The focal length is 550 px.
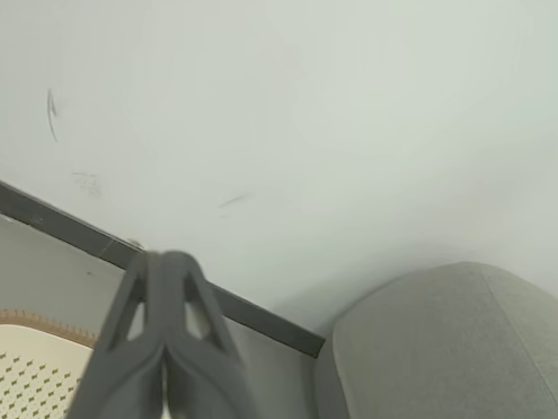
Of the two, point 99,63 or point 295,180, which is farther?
point 295,180

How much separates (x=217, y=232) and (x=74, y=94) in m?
0.262

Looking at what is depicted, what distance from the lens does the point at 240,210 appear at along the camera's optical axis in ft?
2.379

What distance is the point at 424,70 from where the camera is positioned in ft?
2.107

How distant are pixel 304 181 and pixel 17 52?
369 millimetres

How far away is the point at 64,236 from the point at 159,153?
0.603ft

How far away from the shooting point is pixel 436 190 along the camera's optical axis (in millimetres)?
743

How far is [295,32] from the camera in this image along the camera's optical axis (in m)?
0.595

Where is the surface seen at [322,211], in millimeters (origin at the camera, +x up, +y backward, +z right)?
(-4, -743, 57)

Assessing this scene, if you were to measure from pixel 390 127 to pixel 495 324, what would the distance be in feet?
0.819

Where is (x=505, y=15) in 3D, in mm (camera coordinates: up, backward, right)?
(198, -616, 230)

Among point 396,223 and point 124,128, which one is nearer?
point 124,128

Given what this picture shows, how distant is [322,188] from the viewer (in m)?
0.719

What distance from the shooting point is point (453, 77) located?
652mm

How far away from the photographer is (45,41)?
552 millimetres

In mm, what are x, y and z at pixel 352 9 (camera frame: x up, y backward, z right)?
(203, -590, 74)

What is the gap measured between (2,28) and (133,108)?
162 millimetres

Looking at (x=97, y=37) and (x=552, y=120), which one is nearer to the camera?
(x=97, y=37)

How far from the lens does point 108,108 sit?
611 millimetres

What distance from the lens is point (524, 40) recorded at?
2.087 feet

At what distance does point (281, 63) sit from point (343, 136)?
12.1 cm
